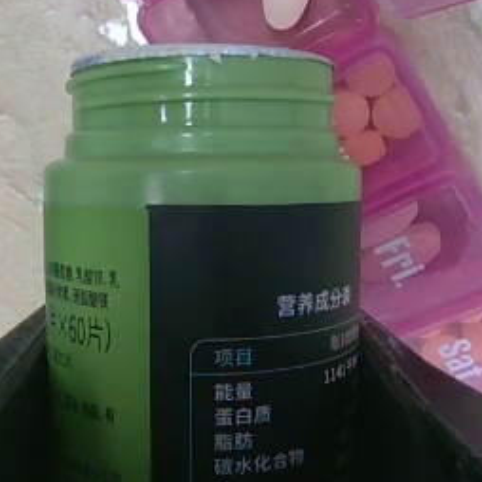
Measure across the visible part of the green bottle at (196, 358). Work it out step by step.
Actual span ≈ 4.5 cm
Edge pixels: (48, 358), (357, 358)
Apparent span = 357 - 48 = 309 px
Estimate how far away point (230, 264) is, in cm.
9.4
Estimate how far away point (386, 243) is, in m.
0.15
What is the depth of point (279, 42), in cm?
15.0
